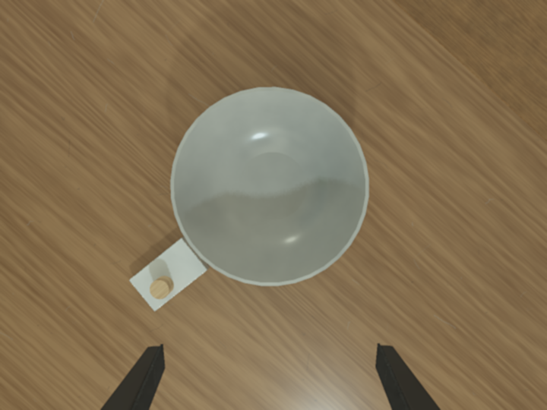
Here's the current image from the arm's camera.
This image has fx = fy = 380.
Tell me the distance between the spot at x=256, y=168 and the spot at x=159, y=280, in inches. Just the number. 5.8
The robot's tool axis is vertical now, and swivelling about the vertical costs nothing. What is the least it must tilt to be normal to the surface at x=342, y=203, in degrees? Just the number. 54
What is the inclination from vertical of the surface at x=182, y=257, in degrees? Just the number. 90
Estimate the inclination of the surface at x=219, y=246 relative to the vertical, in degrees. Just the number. 29
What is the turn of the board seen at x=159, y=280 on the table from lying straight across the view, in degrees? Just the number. 39
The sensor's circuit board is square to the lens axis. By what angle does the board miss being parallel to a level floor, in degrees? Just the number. 6
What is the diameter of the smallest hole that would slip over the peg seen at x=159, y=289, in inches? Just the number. 0.8
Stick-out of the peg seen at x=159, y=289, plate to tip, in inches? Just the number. 0.6
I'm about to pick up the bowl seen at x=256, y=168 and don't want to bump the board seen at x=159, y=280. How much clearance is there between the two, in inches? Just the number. 1.4
